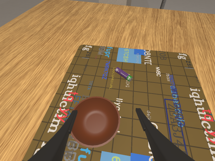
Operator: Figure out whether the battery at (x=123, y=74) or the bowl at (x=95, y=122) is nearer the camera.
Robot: bowl
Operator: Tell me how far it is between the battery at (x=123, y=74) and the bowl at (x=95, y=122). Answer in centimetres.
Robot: 13.6
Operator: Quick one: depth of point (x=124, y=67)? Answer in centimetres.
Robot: 33.1
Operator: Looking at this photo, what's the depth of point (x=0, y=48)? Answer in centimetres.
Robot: 39.7
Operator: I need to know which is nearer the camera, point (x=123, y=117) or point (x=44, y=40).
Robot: point (x=123, y=117)
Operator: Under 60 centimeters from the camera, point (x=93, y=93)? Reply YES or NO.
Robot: YES.
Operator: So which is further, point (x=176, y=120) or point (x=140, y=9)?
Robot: point (x=140, y=9)
